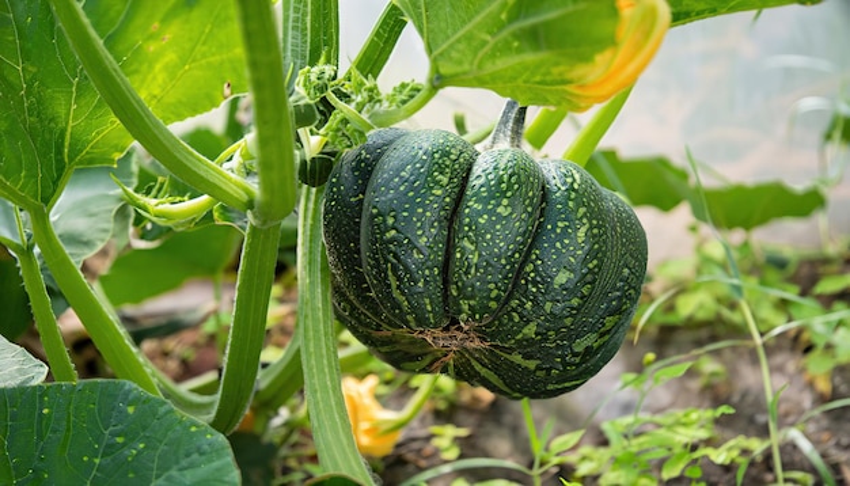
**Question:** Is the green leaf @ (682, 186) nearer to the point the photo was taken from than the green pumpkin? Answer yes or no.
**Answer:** No

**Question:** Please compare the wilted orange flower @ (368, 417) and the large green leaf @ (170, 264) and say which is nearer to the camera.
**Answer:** Looks like the wilted orange flower.

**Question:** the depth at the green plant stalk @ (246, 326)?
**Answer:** It's roughly 0.759 metres from the lens.

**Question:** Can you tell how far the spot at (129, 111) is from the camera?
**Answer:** 0.672 metres or so.

